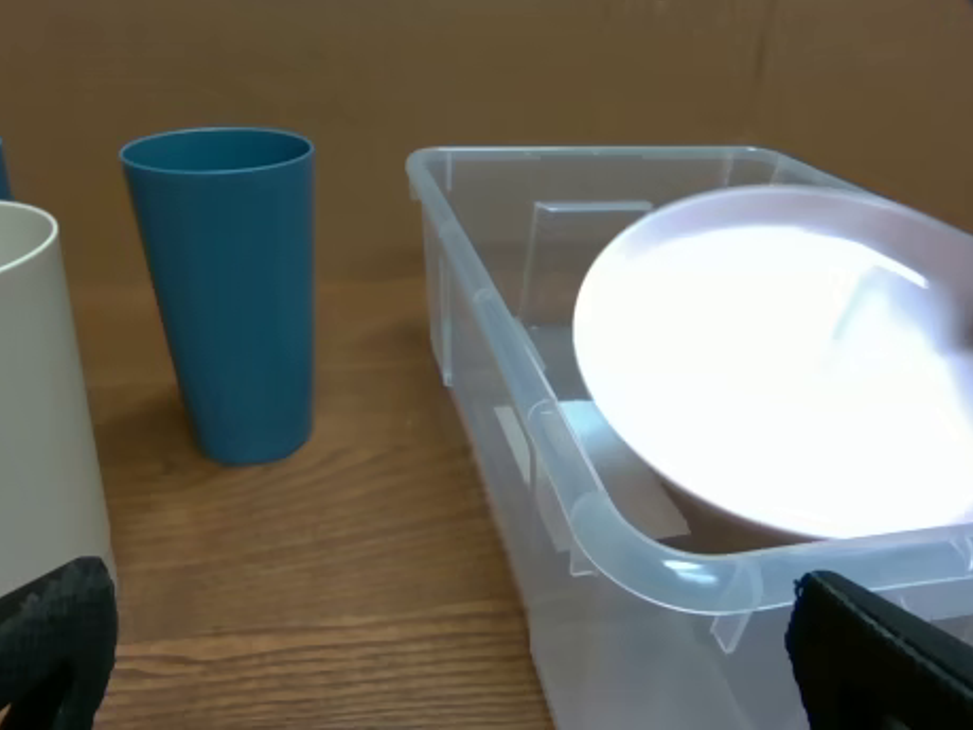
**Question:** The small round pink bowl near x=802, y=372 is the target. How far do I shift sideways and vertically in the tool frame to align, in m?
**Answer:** It's 0.163 meters right and 0.080 meters down in the gripper's frame.

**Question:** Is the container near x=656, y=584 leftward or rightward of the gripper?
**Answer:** Confirmed: right.

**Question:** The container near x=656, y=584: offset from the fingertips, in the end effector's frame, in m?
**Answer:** In the end effector's own frame, reaching the container near x=656, y=584 takes a move of 0.045 meters right, 0.041 meters down and 0.043 meters forward.

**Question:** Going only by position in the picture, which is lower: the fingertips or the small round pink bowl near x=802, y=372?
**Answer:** The fingertips are lower in the picture.

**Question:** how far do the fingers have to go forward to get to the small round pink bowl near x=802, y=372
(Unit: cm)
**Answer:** I'd say 21.6 centimeters.

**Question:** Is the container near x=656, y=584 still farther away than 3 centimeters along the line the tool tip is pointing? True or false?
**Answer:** true

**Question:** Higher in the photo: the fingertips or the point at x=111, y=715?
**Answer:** The fingertips are higher in the photo.

